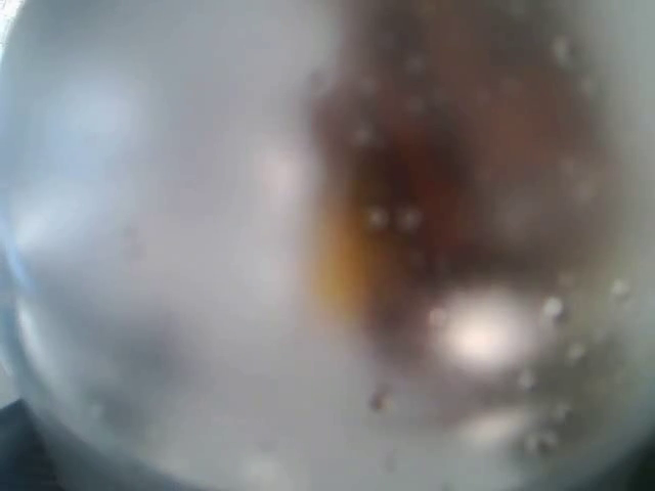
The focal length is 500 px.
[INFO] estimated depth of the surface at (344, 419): 7.1 cm
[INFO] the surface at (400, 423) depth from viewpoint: 7.5 cm
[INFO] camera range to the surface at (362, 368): 7.3 cm
